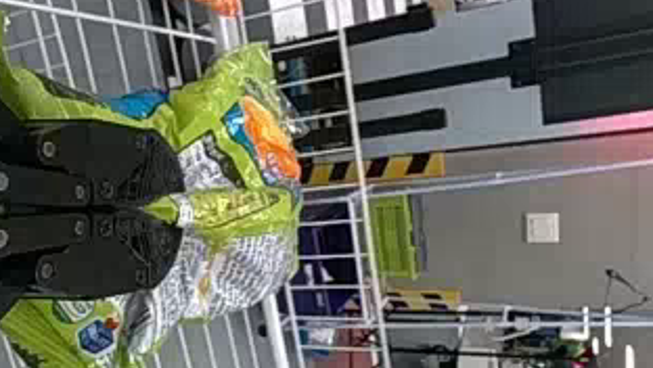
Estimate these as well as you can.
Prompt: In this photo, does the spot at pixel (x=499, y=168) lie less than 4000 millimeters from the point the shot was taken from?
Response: Yes.

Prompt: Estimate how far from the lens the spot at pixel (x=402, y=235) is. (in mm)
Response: The spot at pixel (x=402, y=235) sits about 1772 millimeters away.

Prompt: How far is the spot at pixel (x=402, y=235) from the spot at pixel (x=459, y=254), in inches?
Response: That's roughly 15 inches.

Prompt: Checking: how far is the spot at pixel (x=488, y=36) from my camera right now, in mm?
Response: Looks like 1868 millimeters.

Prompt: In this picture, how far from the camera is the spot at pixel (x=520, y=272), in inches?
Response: The camera is 75 inches from the spot at pixel (x=520, y=272).

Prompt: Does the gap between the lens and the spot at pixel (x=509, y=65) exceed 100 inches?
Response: No.

